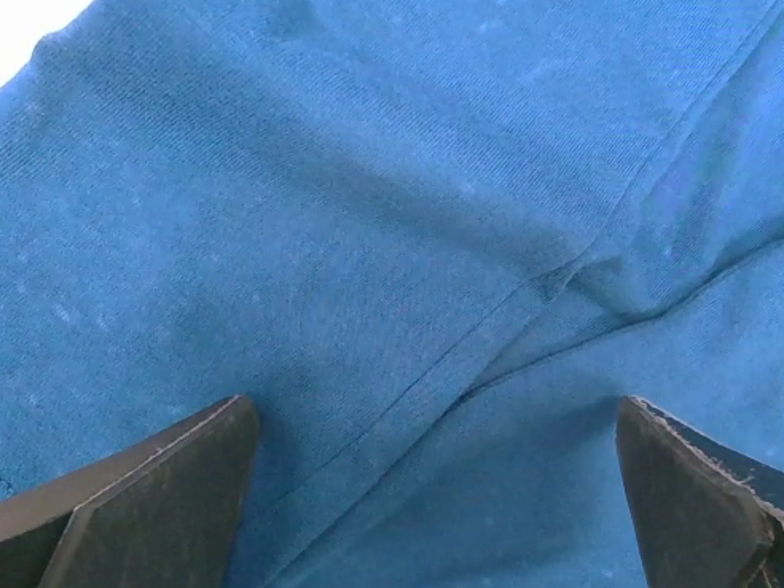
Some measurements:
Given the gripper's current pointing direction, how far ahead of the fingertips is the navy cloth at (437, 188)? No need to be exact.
I'd say 4 centimeters.
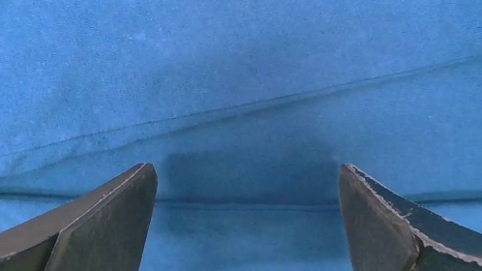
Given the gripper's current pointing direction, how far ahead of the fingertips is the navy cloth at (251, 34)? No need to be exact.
I'd say 4 centimeters.
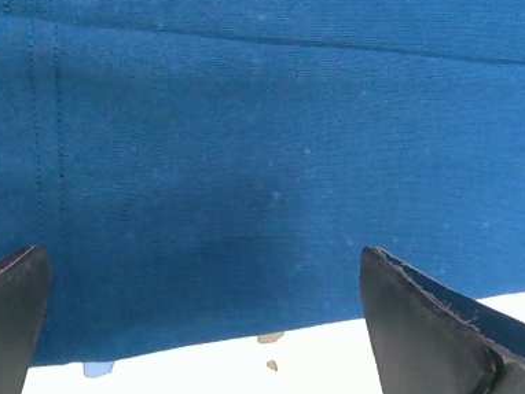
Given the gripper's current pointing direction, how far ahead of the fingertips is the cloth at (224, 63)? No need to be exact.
I'd say 5 centimeters.
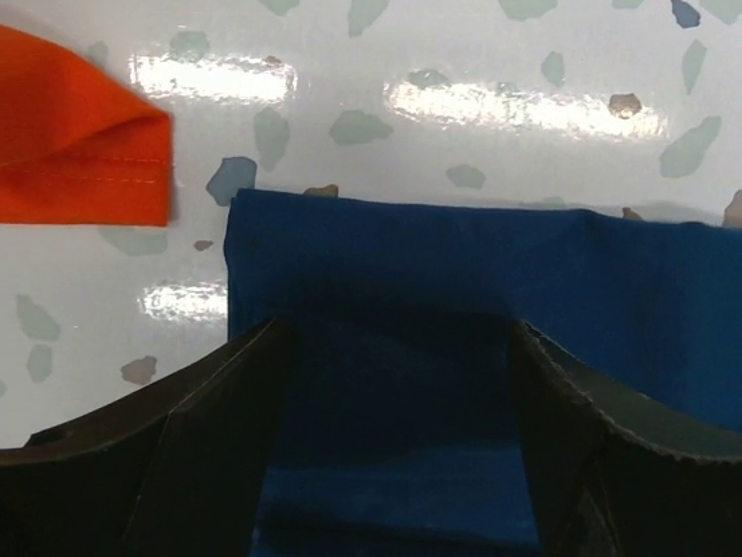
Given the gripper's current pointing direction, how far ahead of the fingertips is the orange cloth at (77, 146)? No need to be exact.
I'd say 3 centimeters.
